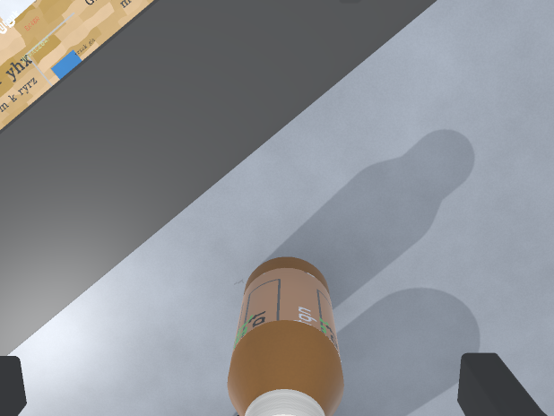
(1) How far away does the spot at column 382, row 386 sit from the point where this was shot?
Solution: 294mm
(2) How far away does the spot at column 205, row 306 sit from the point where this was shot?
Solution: 281mm
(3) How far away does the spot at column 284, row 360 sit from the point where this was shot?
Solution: 187mm
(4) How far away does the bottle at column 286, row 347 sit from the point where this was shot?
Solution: 191mm
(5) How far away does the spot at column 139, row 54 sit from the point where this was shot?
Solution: 242mm
